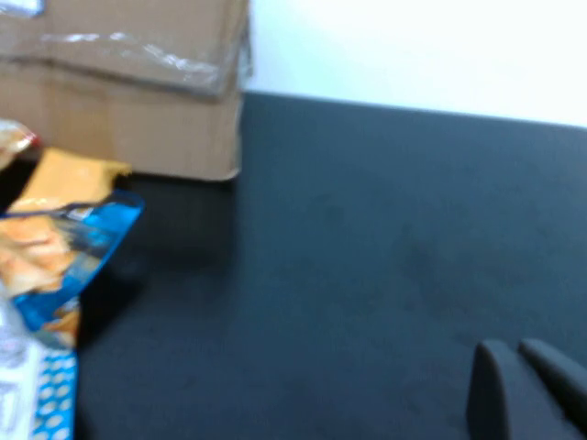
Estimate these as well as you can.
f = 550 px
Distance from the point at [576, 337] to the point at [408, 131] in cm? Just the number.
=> 27.6
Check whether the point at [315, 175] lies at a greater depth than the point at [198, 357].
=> yes
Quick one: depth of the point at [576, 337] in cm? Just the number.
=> 41.7
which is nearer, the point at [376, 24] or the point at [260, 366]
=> point at [260, 366]
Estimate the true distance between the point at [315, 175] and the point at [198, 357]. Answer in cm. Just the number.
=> 22.4
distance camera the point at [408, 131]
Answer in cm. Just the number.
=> 60.0
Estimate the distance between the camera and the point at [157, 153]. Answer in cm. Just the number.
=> 46.5
